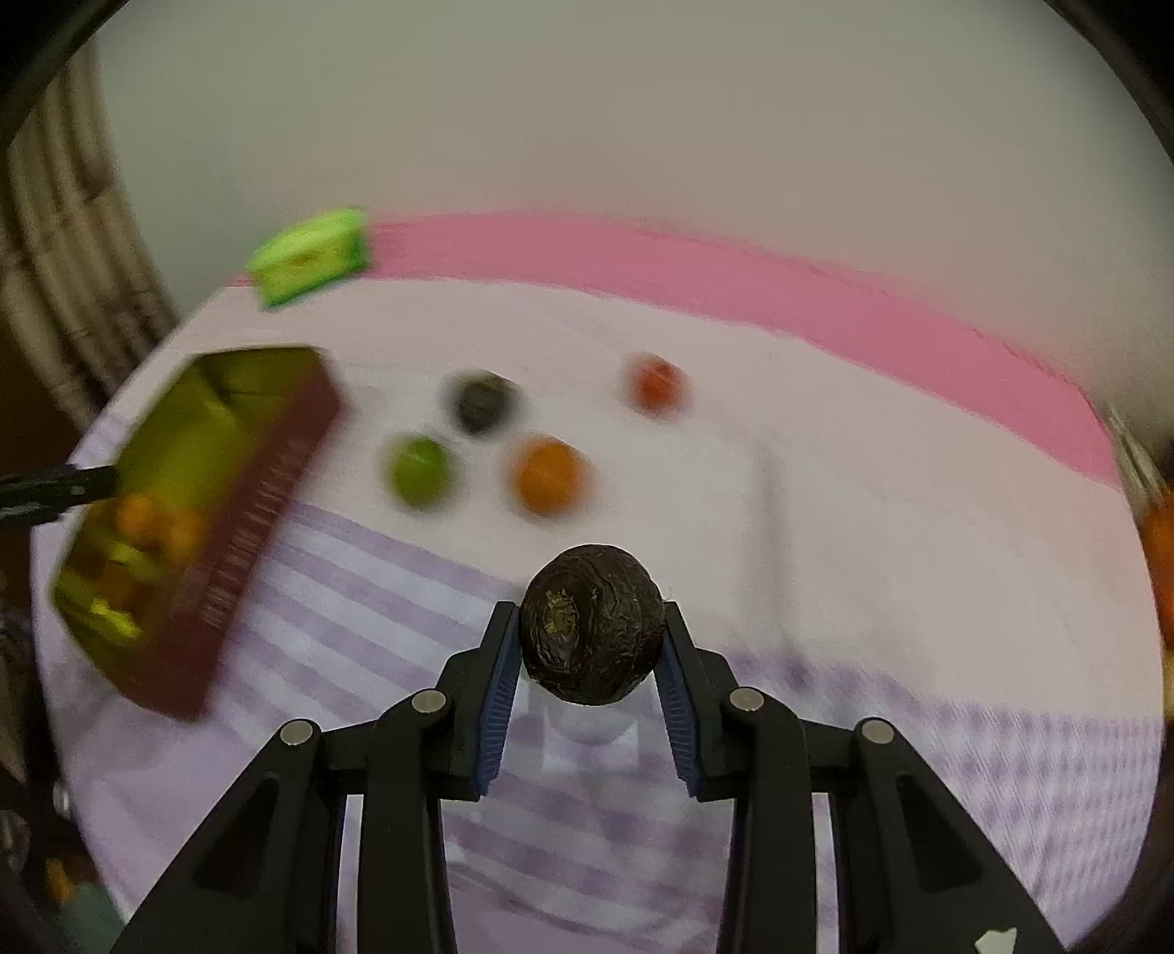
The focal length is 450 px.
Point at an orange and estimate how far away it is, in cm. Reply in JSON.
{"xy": [548, 468], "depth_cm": 20.8}
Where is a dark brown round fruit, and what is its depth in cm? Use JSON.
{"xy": [593, 607], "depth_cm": 10.3}
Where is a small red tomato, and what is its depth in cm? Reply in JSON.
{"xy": [658, 382], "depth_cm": 25.0}
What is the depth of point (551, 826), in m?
0.141
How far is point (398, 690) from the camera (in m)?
0.172
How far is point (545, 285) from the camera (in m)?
0.354
